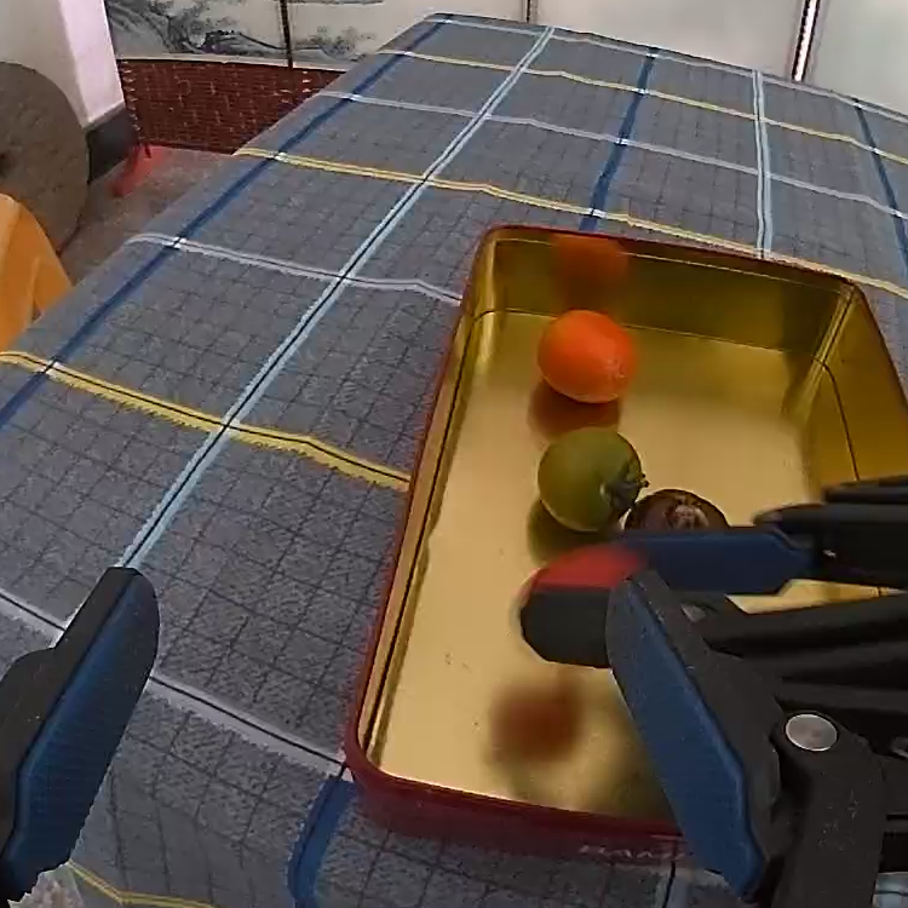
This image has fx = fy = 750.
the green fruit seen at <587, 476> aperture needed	4 cm.
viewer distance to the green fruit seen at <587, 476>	24 cm.
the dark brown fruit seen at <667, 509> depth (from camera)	23 cm.
